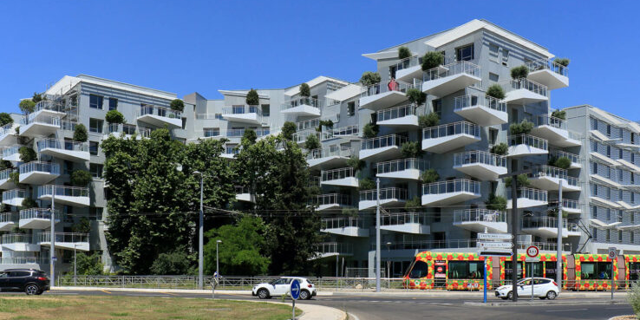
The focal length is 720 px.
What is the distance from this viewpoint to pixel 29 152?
7979 cm

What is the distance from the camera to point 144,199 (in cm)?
7022

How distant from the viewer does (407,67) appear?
229 ft

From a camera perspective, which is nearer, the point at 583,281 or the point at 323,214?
the point at 583,281

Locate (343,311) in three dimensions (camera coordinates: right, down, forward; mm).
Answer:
(982, 6178, 29378)

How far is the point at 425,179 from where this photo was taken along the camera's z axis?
64.4 metres

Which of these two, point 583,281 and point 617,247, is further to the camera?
point 617,247

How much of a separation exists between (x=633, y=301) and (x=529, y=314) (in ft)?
18.8

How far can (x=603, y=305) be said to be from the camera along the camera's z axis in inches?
1444

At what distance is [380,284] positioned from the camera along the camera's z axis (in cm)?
5636

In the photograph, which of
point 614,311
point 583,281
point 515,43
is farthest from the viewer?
point 515,43

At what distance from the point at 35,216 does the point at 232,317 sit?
5731 cm

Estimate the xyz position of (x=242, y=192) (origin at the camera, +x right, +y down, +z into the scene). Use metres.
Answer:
(-8.44, 3.50, 79.25)

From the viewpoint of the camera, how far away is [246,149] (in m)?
74.7

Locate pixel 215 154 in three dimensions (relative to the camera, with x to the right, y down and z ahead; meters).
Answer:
(-10.85, -0.55, 75.62)

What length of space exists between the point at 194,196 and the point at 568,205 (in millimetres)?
37914

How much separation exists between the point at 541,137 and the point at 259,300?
135 ft

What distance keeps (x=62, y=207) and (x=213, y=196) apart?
1797cm

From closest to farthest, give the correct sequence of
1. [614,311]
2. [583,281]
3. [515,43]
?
1. [614,311]
2. [583,281]
3. [515,43]

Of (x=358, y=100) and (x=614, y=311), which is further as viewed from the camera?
(x=358, y=100)

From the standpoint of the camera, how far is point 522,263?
56.6 m

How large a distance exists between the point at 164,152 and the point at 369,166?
20.9 metres

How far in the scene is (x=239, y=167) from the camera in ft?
250
